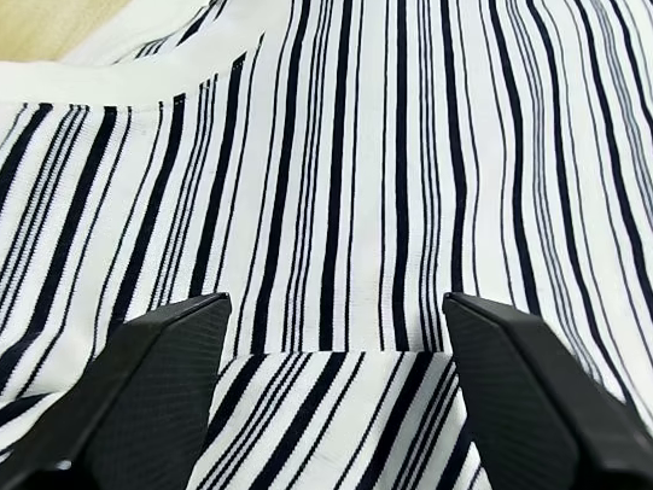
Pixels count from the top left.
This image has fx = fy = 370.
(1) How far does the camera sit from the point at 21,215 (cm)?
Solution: It's 13.0 cm away.
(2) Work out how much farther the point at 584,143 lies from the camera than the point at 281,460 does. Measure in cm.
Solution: Around 4.7 cm deeper.
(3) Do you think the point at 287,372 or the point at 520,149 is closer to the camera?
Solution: The point at 287,372, by the look of it.
